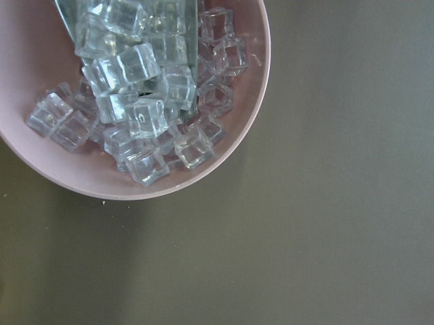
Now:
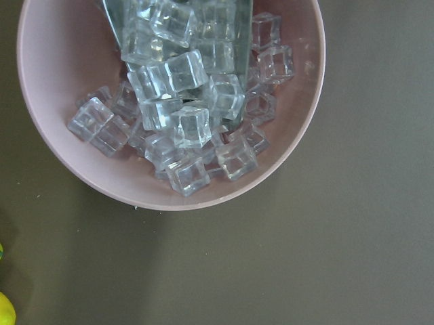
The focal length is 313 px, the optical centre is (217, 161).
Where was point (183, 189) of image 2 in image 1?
[143, 180]
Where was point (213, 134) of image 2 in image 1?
[170, 125]
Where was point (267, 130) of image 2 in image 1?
[225, 120]
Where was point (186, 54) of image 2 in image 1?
[136, 47]
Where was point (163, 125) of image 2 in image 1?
[119, 117]
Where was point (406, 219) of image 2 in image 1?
[365, 202]
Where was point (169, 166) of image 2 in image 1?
[128, 157]
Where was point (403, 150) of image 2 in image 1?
[359, 137]
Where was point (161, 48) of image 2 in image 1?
[114, 42]
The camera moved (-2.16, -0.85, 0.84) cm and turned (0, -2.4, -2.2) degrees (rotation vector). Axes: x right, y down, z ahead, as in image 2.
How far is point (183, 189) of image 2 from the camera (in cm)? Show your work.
Match in image 1: (143, 180)
Lens distortion: small
With the camera's turn undone = (143, 180) rotated by (0, 2.4, 2.2) degrees = (156, 177)
Shift in x = 156 - 183 = -27 px
Pixels from centre = 156 - 217 = -61 px
Depth = (focal length * move right - pixels from centre * move ahead) / shift = (313 * (-2.16) - (-61) * 0.84) / (-27) = (-676.08 - (-51.24)) / (-27) = -624.84 / (-27) = 23.1 cm
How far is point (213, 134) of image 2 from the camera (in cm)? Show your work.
Match in image 1: (170, 125)
Lens distortion: small
With the camera's turn undone = (170, 125) rotated by (0, 2.4, 2.2) degrees = (185, 124)
Shift in x = 185 - 213 = -28 px
Pixels from centre = 185 - 217 = -32 px
Depth = (focal length * move right - pixels from centre * move ahead) / shift = (313 * (-2.16) - (-32) * 0.84) / (-28) = (-676.08 - (-26.88)) / (-28) = -649.2 / (-28) = 23.2 cm
